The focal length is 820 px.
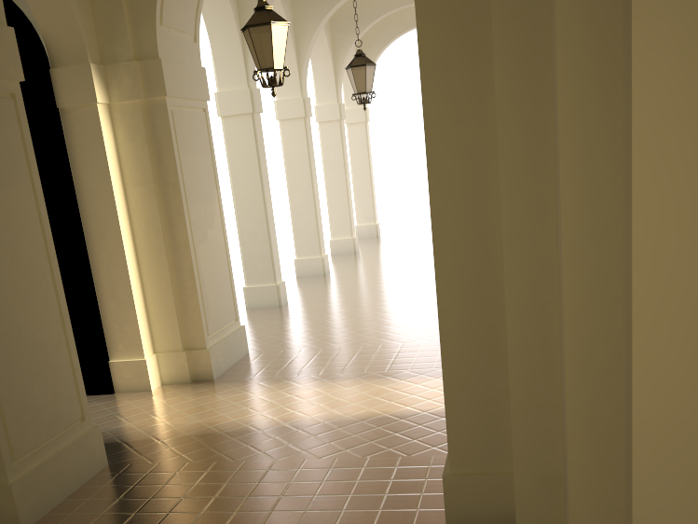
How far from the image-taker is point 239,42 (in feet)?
50.5

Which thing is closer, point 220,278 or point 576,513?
point 576,513

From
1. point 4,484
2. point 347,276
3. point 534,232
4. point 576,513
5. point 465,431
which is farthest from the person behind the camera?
point 347,276

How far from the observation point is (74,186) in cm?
1040

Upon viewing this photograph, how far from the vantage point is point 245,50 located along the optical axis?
50.9ft

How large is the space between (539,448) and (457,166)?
74.9 inches

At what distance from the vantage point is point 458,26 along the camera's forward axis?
530 centimetres

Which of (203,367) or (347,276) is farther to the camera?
(347,276)

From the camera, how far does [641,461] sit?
3341 mm

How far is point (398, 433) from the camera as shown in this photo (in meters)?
7.95

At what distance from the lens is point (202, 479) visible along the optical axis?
724 centimetres

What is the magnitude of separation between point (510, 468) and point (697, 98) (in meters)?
3.22

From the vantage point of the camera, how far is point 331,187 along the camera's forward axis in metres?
23.4

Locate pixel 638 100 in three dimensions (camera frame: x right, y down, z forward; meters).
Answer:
(1.07, -0.58, 3.17)

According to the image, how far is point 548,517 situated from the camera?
15.1 ft

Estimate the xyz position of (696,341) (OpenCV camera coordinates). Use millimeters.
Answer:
(1383, 314, 3236)

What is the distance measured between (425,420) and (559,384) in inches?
153

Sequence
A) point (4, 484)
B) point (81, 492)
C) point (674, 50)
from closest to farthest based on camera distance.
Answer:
1. point (674, 50)
2. point (4, 484)
3. point (81, 492)

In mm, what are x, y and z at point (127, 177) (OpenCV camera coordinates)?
(-2773, -1026, 10595)

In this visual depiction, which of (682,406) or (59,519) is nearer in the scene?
(682,406)

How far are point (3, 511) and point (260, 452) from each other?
2.39 metres

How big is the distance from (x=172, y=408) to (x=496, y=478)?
516cm

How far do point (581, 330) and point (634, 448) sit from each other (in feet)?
1.93
